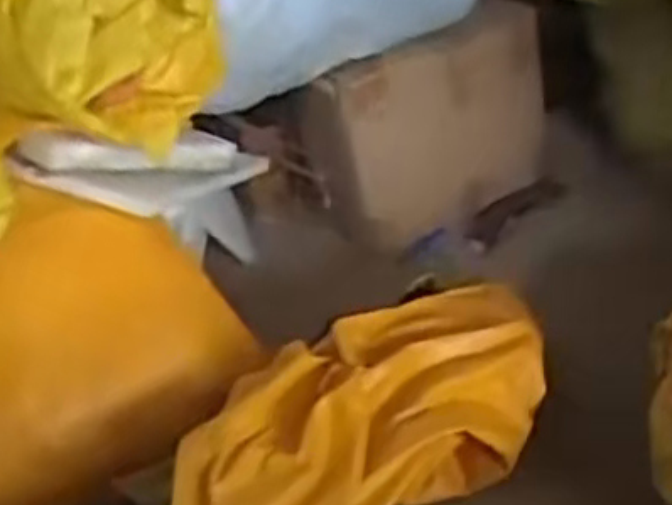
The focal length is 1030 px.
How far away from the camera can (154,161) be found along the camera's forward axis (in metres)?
1.680

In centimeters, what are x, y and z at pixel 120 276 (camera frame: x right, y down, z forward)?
(-33.8, 3.8, 162.1)

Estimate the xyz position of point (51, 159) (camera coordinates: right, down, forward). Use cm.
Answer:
(-42.9, -13.8, 157.0)

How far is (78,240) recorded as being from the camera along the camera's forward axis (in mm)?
1597

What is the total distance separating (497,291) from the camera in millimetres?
1564

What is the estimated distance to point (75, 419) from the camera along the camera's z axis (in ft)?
5.132

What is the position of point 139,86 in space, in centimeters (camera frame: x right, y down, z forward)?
(-27.7, -23.1, 147.1)

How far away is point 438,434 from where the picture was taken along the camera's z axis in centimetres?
140.2

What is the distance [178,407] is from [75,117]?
46.7 cm

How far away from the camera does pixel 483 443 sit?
1.452 metres

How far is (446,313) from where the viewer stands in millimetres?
1585

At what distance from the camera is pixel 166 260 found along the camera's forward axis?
5.357 ft

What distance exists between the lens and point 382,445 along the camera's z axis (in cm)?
137.8

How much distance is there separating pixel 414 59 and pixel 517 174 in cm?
58.3
